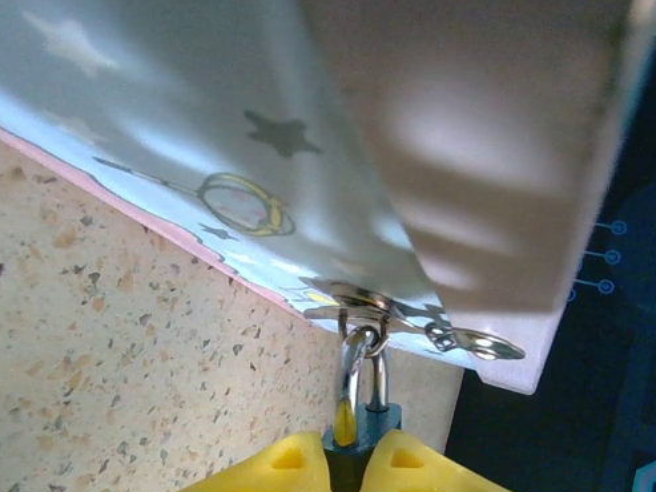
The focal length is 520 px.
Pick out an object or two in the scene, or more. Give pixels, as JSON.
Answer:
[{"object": "silver shackle", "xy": [362, 370]}]

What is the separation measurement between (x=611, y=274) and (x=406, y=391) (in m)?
0.401

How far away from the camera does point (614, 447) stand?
56.1 centimetres

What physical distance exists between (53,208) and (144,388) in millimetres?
45

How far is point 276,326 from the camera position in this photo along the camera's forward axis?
0.157 metres

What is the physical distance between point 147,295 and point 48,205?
29 millimetres

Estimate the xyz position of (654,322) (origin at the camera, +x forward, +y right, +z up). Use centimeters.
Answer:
(57.6, 37.3, -8.7)

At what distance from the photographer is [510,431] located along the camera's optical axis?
602mm

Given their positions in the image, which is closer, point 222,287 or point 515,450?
point 222,287

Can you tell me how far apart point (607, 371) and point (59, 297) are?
24.88 inches

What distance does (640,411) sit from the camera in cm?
56.0

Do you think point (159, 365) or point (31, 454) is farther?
point (159, 365)

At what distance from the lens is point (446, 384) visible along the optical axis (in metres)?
0.475

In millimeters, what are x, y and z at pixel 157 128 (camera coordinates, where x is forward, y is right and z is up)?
(63, -20, 14)

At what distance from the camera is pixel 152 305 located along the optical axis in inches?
4.21

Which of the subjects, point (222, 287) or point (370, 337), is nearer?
point (370, 337)

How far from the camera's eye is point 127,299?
100 mm

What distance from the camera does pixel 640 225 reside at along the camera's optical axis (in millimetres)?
605
